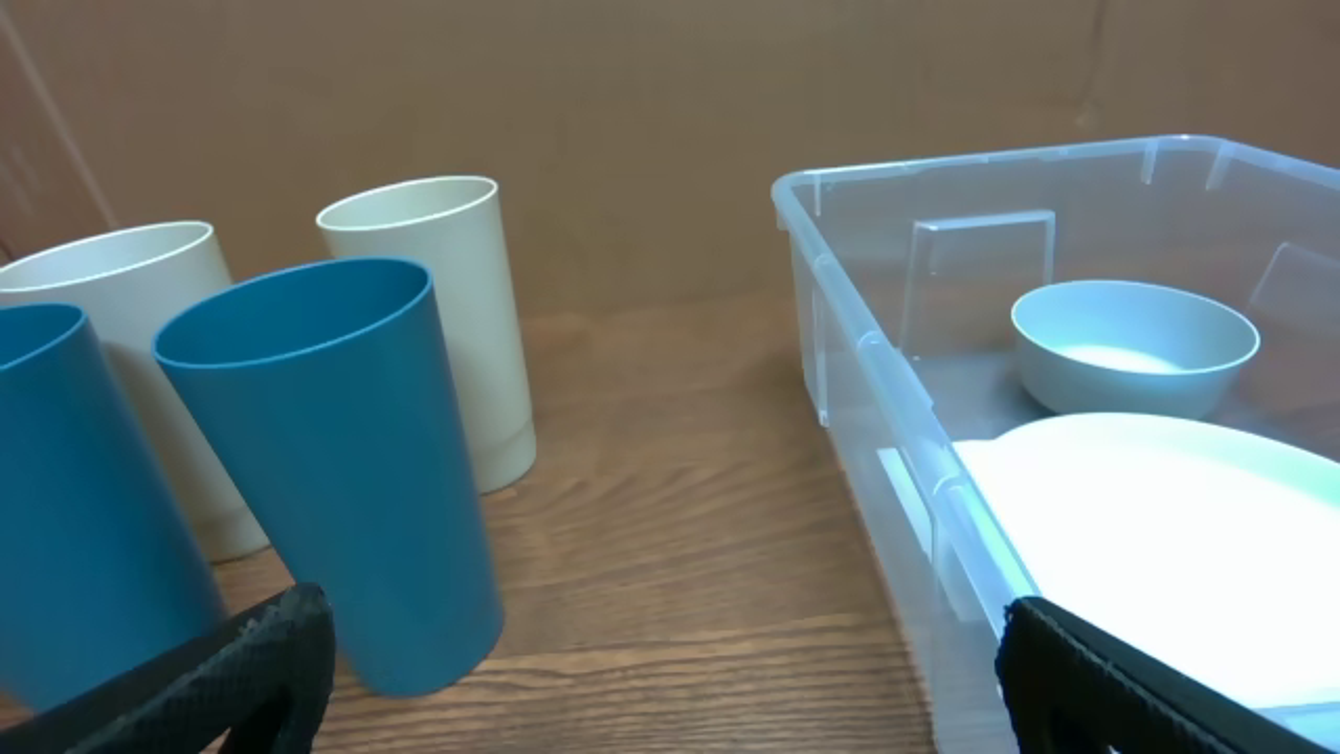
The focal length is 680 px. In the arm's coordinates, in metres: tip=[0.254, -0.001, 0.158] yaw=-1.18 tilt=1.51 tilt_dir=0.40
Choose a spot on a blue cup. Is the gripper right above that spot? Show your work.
Blue cup: at (300, 357)
Spot straight below the gripper: below the image
Gap right in the image ≈ -0.110 m
Gap up in the image ≈ 0.109 m
Image right, in the arm's axes = (cos(yaw), sin(yaw)) = (cos(-1.18), sin(-1.18)) = (0.381, -0.925)
Image up, in the arm's axes = (-sin(yaw), cos(yaw)) = (0.925, 0.381)
Move = gap right × image right + gap up × image up = -0.110 × (0.381, -0.925) + 0.109 × (0.925, 0.381) = (0.059, 0.143) m
New position = tip + move = (0.254, -0.001) + (0.059, 0.143) = (0.313, 0.142) m
Distance to move = √(0.059² + 0.143²) = 0.155 m
Lined up (within 0.02 m)? 0.155 ≥ 0.02, so no
